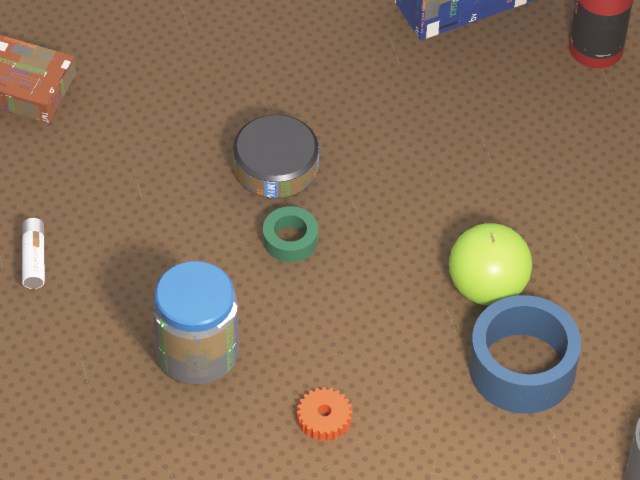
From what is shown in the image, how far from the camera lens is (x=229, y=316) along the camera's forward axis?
2.053 m

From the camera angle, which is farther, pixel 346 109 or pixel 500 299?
pixel 346 109

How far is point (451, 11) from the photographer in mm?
2350

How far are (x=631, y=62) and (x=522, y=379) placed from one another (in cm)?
44.9

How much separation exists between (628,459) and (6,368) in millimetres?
583

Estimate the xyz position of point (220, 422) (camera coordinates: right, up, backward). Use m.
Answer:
(-0.092, -0.168, -2.084)

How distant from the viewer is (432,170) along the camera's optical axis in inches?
89.09

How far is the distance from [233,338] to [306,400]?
8.8 centimetres

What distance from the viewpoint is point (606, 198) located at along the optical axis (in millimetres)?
2245

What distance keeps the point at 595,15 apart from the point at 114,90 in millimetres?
496

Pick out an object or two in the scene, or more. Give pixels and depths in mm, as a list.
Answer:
- can (275, 156): 2226 mm

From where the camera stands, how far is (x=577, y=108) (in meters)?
2.313

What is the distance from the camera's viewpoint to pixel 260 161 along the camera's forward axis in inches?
87.47

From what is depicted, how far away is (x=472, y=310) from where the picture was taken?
2.162m

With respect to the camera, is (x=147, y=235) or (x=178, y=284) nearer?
(x=178, y=284)

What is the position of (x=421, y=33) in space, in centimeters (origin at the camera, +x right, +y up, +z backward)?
(10.6, 21.5, -235.5)

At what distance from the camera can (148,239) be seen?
220.7cm
